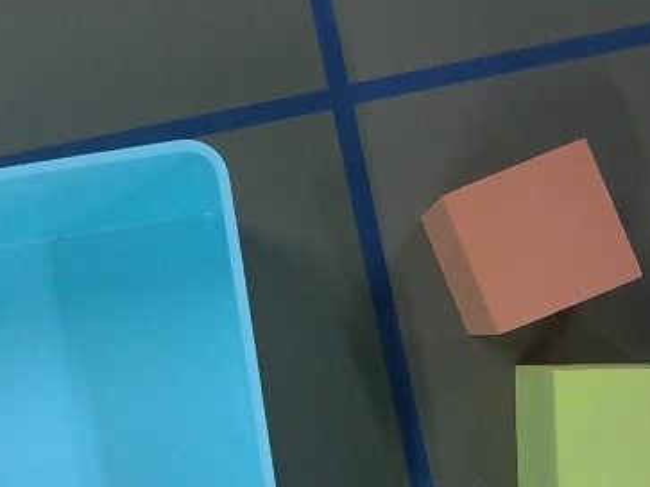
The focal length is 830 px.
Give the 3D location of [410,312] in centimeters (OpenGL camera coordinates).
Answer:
(4.1, -3.3, -39.6)

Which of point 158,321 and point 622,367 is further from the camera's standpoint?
point 158,321

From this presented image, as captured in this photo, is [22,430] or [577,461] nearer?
[577,461]

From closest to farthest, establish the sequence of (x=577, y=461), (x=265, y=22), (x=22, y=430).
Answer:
1. (x=577, y=461)
2. (x=22, y=430)
3. (x=265, y=22)

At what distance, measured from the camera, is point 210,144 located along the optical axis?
40.1 cm

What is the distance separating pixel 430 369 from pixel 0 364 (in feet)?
0.670

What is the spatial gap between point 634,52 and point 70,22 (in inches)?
10.64

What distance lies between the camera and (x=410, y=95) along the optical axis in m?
0.406

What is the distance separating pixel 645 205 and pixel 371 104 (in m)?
0.138

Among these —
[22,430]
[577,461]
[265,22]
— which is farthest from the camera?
[265,22]

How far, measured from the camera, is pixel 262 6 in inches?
16.06

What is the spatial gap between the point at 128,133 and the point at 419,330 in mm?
168

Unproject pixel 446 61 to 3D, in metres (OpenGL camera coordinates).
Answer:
(0.058, 0.086, -0.409)

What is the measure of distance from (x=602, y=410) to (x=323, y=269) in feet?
0.453

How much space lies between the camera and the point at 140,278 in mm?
391

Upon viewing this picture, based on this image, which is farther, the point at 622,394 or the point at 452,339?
the point at 452,339

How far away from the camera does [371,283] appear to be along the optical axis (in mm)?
397

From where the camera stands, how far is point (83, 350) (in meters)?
0.386

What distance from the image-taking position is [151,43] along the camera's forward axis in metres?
0.404

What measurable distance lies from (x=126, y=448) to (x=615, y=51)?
299mm

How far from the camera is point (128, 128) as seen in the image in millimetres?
400

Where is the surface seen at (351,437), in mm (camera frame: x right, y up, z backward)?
(13, -92, -389)

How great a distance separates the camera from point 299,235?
0.397m
